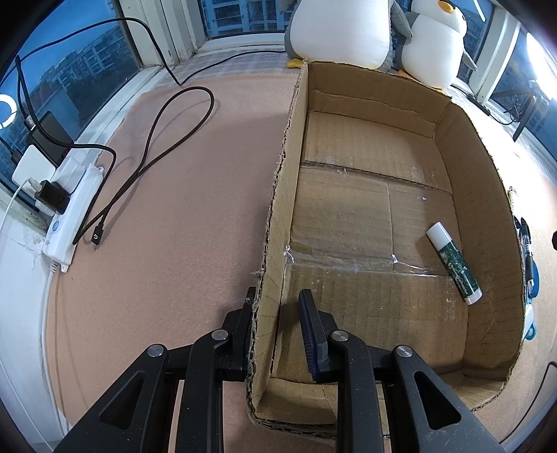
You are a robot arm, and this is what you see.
| sensor-to-spot at (250, 237) distance (cm) | 15.6 |
| camera-to-spot at (126, 94) distance (cm) | 25.0 |
| deeper object, the spot at (232, 208) vs the spot at (292, 286) | spot at (232, 208) |
| est. distance the spot at (342, 202) to the spot at (292, 286) (cm) | 7.4 |
| lens-to-spot at (262, 190) distance (cm) | 17.1 |
| spatial distance the spot at (126, 94) to the spot at (232, 208) (cm) | 35.3 |
